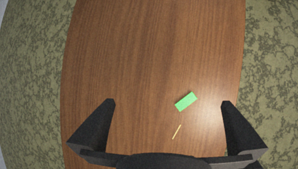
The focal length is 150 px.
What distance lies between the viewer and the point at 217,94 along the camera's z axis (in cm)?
41.9

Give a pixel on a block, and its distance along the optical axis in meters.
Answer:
(186, 101), 0.431 meters

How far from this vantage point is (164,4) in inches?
18.24

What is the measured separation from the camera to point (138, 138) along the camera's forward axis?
49.5 centimetres

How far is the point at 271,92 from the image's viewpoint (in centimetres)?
97.0

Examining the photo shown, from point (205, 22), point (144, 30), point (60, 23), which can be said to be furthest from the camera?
point (60, 23)

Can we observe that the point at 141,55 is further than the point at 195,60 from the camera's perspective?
Yes

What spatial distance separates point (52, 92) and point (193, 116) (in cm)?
180.3

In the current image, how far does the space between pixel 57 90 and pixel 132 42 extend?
1530 millimetres

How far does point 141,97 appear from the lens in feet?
1.60

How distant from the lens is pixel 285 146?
910 millimetres

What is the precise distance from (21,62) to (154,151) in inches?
104.00

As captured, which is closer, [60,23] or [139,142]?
[139,142]

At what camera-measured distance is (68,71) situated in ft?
1.92

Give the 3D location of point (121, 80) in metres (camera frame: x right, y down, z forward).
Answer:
(-0.092, -0.015, 0.509)

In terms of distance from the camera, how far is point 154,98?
0.48m

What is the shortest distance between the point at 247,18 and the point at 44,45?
7.598ft

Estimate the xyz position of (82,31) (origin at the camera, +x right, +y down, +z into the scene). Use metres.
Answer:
(-0.272, -0.212, 0.562)
